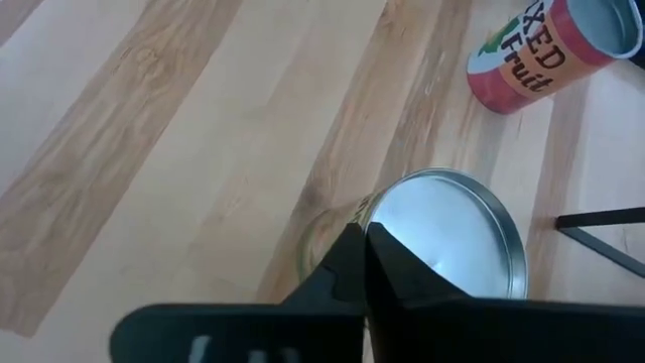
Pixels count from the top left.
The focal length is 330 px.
[INFO] farther from lens, the spot at (552,200) or the spot at (263,125): the spot at (552,200)
[INFO] which farther the spot at (530,75) vs the can at pixel (442,237): the spot at (530,75)
[INFO] larger camera distance the spot at (418,222) or the spot at (603,117): the spot at (603,117)
[INFO] the spot at (35,319) z-depth: 15.5 centimetres
